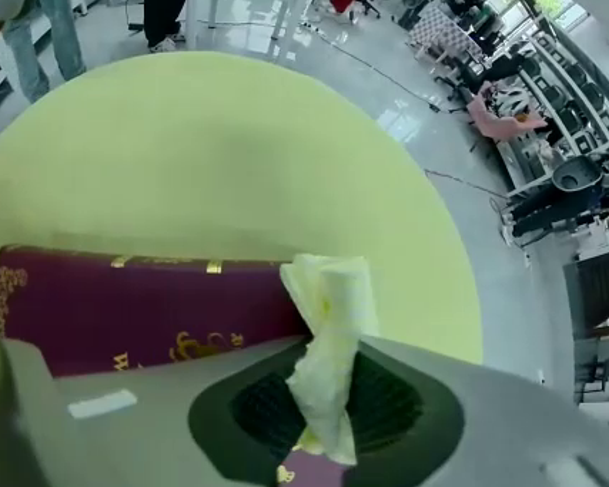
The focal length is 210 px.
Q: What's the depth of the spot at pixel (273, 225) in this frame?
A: About 16.6 cm
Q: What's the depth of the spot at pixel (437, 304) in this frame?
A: About 19.7 cm
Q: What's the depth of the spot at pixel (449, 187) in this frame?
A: About 145.0 cm
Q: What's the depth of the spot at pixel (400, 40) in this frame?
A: About 221.4 cm
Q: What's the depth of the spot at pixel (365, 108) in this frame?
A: About 137.4 cm
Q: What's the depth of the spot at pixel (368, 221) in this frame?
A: About 19.4 cm
